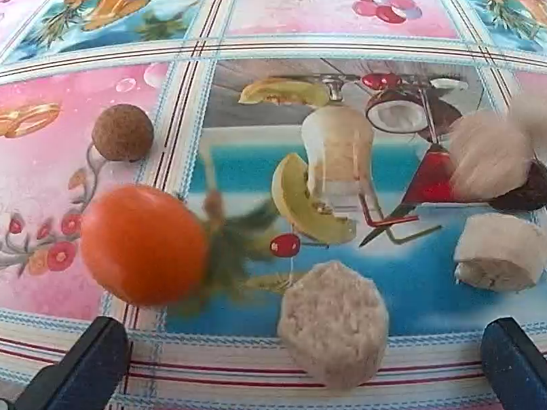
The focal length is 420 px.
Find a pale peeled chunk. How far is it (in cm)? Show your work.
Location: (332, 333)
Edge pixels: (283, 294), (383, 354)
Apparent size = √((383 - 283)² + (354 - 294)²) = 117 px
Real size ≈ 2.6 cm
Distance = focal length · real size / apparent size = 420 · 2.6 / 117 = 9.3 cm
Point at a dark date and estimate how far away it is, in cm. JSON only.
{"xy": [529, 189], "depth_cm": 12.8}
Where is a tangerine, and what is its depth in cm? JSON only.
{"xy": [144, 254], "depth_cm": 9.9}
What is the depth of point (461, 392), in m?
0.101
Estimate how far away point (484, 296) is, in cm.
11.8
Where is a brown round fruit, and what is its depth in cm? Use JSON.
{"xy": [123, 133], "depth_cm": 13.8}
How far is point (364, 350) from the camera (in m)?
0.086
